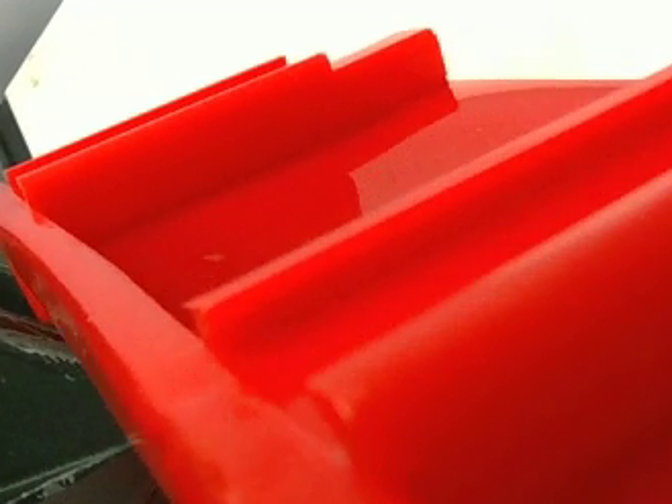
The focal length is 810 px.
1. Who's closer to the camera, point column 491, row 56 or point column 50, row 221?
point column 50, row 221
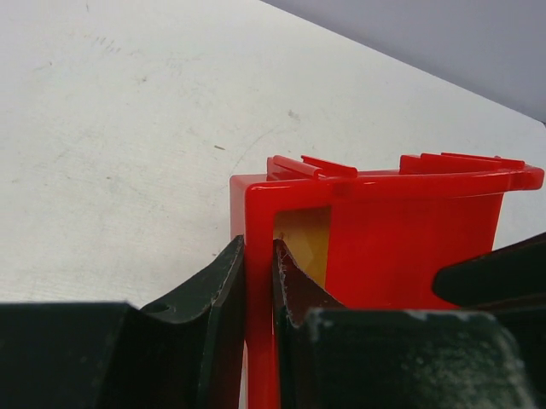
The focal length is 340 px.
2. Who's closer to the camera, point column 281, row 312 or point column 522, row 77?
point column 281, row 312
